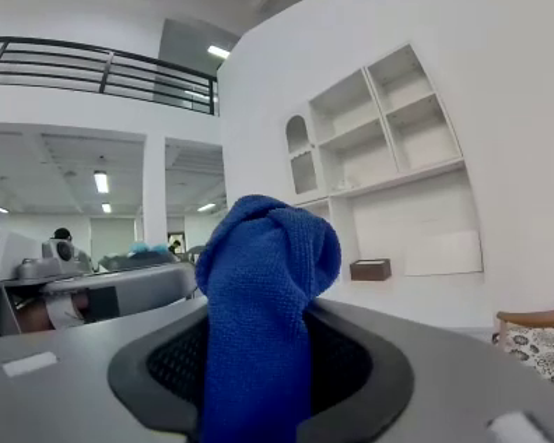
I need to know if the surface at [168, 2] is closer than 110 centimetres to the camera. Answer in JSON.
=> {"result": false}
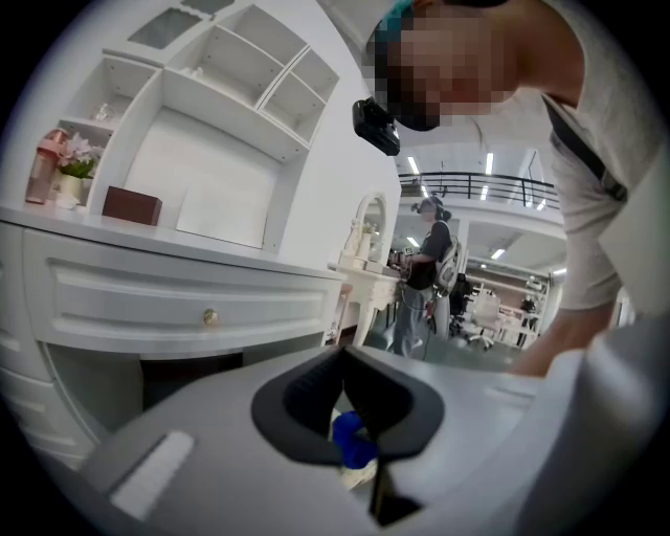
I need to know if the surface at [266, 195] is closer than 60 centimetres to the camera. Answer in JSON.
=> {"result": false}
